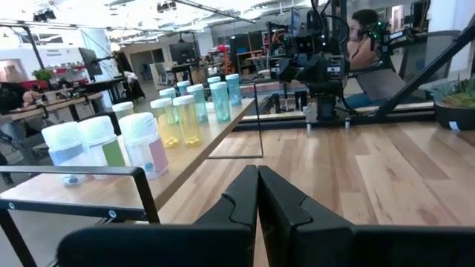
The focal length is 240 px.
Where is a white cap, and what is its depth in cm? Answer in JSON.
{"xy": [96, 128], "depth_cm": 24.4}
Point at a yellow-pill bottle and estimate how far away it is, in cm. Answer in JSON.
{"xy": [162, 104], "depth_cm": 31.3}
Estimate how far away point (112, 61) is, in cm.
419.4
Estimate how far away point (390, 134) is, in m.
0.591
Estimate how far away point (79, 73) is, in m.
3.794
